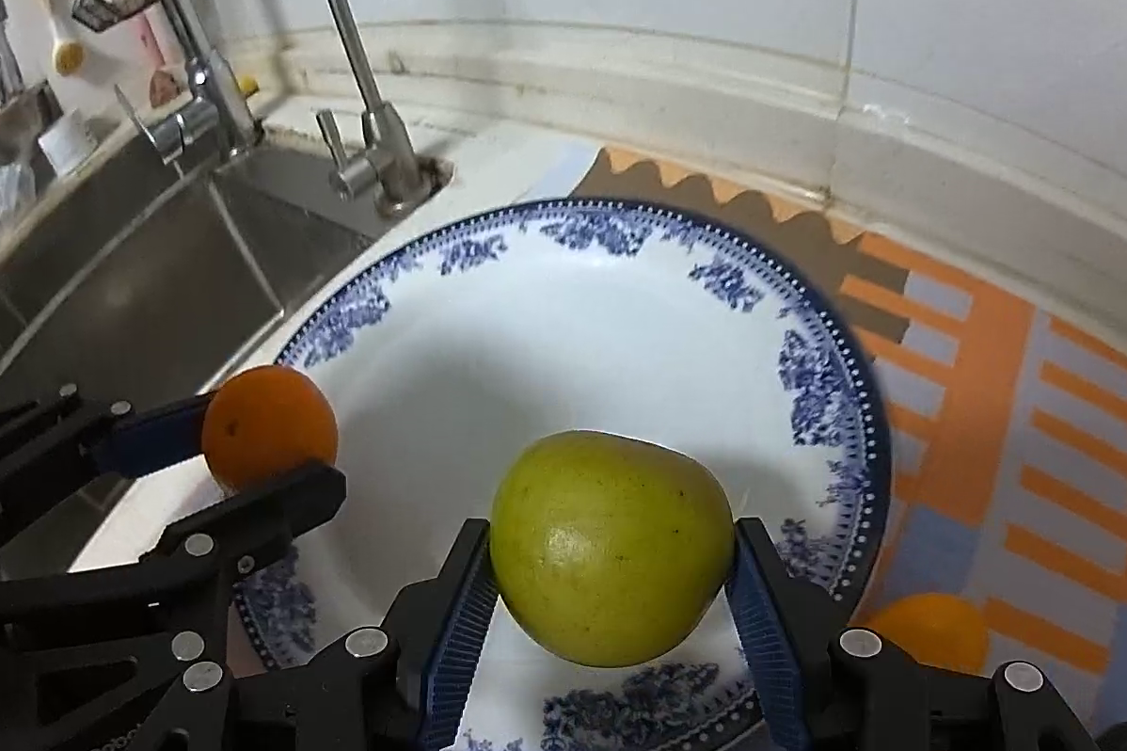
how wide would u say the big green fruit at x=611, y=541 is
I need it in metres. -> about 0.043 m
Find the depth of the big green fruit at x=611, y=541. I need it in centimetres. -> about 9.2 cm
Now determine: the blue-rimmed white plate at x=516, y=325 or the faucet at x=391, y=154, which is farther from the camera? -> the faucet
